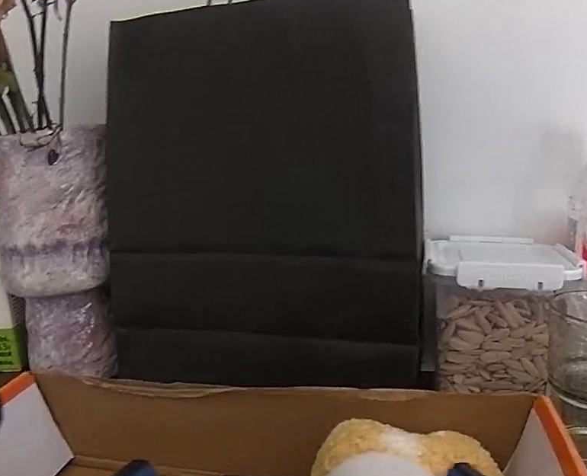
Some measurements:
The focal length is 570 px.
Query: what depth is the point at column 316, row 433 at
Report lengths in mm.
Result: 314 millimeters from the camera.
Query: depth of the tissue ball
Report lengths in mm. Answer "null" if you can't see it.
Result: null
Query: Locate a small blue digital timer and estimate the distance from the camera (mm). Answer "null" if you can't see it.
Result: null
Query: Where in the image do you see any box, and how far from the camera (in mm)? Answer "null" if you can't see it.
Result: column 286, row 435, 318 millimeters
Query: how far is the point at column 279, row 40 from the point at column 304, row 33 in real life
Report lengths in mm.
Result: It's about 20 millimeters.
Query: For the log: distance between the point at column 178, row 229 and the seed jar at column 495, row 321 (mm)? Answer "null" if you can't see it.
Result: It comes to 252 millimeters.
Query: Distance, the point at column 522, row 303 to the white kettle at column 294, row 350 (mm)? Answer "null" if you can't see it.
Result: null
